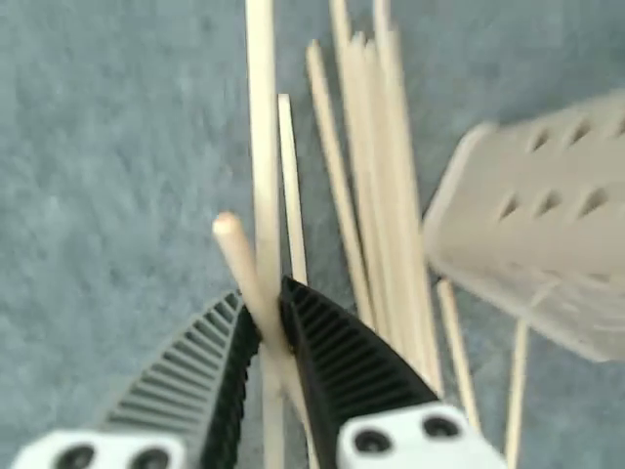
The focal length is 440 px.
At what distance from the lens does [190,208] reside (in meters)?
0.161

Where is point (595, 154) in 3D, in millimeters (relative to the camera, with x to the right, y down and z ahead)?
(81, -24, 127)

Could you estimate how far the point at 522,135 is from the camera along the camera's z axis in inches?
6.39

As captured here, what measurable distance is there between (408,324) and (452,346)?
0.025 metres

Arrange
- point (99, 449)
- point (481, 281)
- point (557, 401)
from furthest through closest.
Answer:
point (557, 401), point (481, 281), point (99, 449)

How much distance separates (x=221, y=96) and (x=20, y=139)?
0.067 meters

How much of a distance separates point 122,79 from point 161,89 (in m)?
0.013

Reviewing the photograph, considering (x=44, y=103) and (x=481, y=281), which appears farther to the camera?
(x=481, y=281)

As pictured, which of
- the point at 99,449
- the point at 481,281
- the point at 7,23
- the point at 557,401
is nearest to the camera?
the point at 99,449

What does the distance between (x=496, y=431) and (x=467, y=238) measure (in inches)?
3.88

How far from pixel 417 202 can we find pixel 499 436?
0.115 m

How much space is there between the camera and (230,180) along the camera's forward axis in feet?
0.536

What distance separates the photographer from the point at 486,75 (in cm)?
18.6

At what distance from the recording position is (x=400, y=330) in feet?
0.604

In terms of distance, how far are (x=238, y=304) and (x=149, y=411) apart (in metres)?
0.037

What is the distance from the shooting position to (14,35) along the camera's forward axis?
141 mm

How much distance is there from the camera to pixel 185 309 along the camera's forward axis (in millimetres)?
164

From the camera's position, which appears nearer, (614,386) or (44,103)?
(44,103)

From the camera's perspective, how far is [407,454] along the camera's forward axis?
0.228 feet

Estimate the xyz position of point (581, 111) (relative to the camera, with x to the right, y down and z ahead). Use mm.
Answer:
(86, -40, 140)

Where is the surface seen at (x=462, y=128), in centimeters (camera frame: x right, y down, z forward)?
(6.3, -4.6, 18.6)

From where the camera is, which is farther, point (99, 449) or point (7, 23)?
point (7, 23)

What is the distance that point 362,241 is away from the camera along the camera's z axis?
0.179 metres
